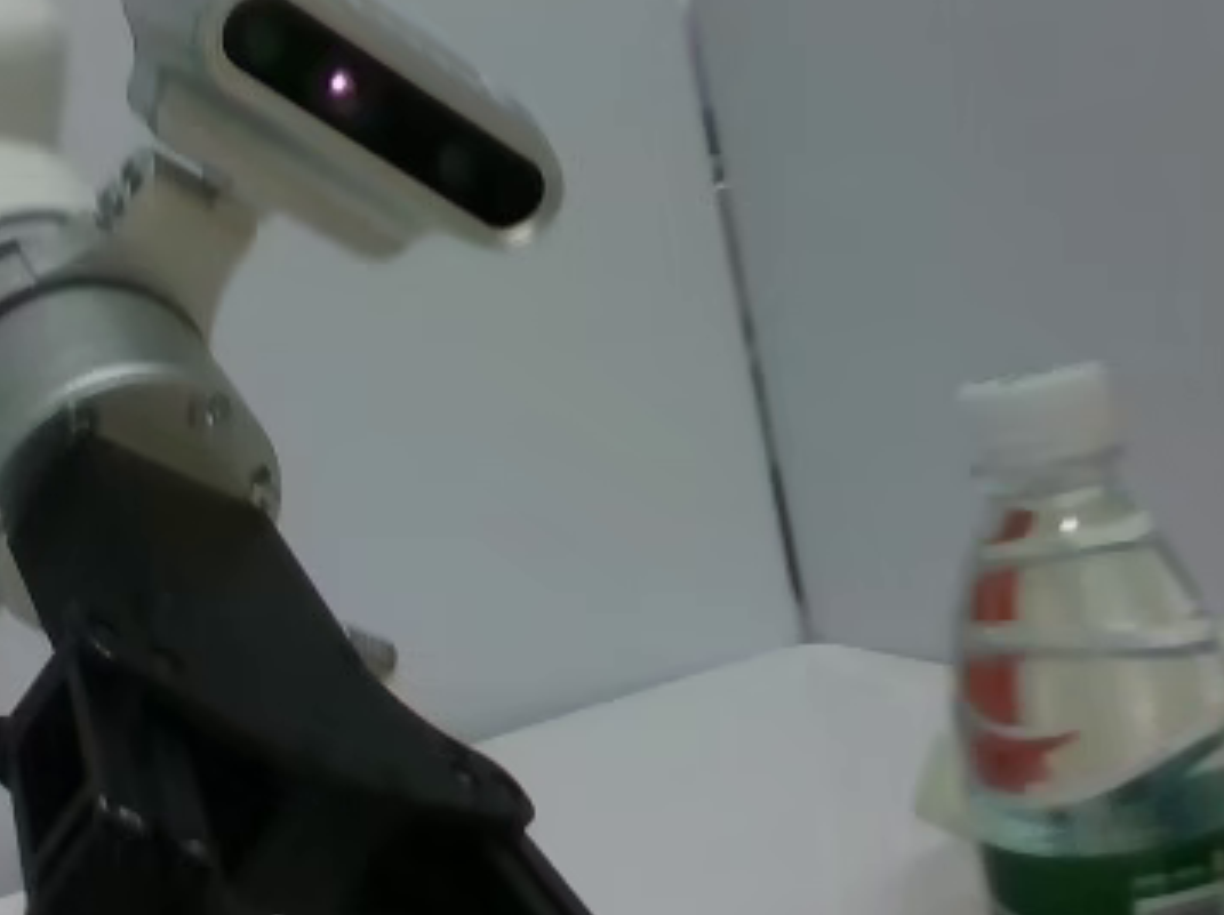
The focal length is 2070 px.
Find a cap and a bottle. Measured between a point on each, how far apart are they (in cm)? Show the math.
Cap: pixel (1044, 419), depth ~ 43.5 cm
Bottle: pixel (1098, 687), depth ~ 42.9 cm
Gap across the image ~ 5.5 cm
Depth gap = 43.5 - 42.9 = 0.6 cm
Total distance = sqrt(gap across the image**2 + depth gap**2) = sqrt(5.5**2 + 0.6**2) = 5.5 cm
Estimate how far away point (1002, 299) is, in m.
0.843
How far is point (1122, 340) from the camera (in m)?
0.788
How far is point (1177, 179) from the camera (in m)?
0.746
